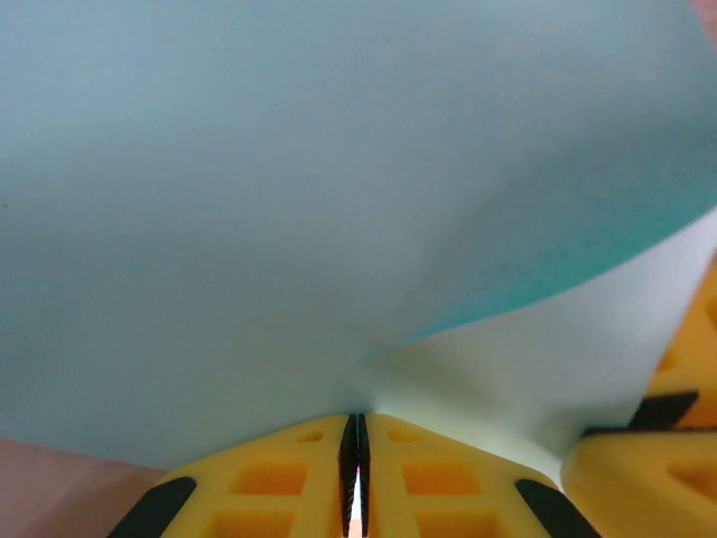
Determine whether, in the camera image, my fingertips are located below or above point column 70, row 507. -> above
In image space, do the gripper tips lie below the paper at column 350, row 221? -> yes
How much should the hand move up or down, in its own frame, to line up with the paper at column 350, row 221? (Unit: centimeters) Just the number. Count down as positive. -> -4.4
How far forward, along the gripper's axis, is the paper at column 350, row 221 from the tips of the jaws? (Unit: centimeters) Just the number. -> 0.9
